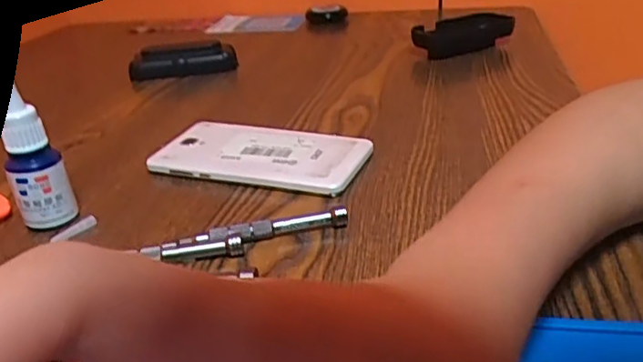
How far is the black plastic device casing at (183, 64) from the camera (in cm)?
60.5
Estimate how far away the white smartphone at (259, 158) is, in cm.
39.6
